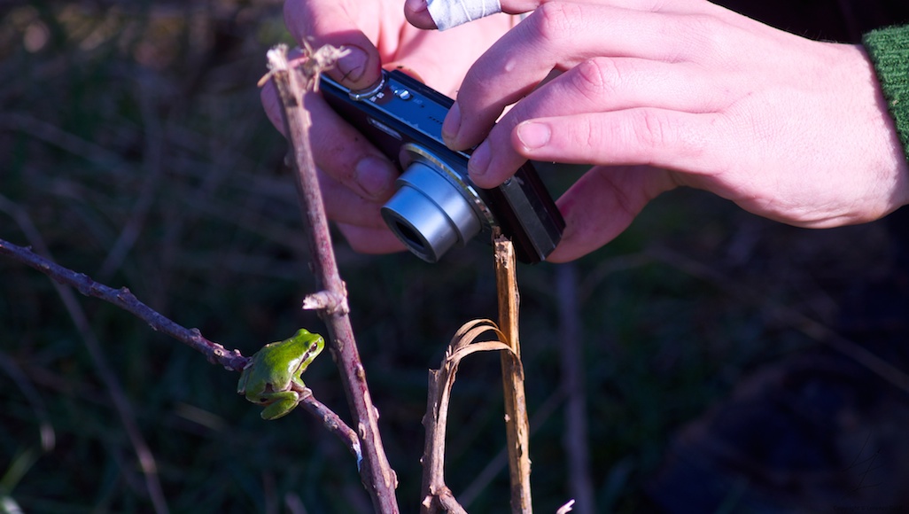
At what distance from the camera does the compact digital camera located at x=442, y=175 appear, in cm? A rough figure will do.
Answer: 37cm.
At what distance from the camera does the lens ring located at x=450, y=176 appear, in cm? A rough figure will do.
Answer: 36cm.
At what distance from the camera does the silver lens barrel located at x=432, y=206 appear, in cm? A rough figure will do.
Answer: 36cm.
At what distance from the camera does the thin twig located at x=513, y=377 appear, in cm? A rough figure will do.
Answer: 31cm.
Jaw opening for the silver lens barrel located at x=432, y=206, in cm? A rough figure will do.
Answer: 3cm.
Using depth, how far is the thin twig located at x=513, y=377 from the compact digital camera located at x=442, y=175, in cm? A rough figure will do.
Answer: 8cm.
